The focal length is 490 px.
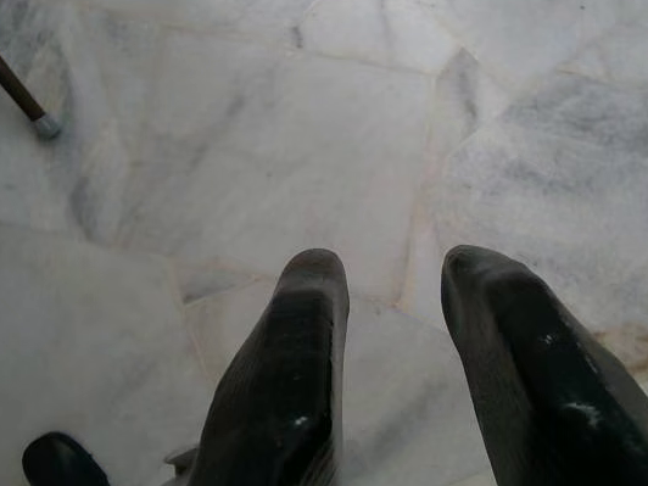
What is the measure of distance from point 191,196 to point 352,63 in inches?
11.66

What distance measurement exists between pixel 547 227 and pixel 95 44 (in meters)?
0.698

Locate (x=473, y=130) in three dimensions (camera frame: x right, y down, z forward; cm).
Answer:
(21.1, -15.8, 68.0)

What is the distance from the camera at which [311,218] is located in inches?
26.73

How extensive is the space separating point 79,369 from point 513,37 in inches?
30.05

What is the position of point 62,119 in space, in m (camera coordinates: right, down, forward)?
(-0.374, -0.176, 0.708)

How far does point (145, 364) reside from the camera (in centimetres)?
66.9

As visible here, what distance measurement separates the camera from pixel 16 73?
28.27 inches

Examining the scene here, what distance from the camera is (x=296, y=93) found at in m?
0.695

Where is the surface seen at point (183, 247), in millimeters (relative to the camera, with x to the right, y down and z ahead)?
(-193, 7, 683)

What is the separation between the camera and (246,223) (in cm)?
68.2

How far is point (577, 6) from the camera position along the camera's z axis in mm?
693

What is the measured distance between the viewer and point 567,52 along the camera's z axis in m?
0.687

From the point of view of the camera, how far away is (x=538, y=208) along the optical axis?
0.669 meters

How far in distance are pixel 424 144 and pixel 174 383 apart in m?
0.471

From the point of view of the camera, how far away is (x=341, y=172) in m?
0.683

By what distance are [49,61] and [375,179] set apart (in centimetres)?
50.4

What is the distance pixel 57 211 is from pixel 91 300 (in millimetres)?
135
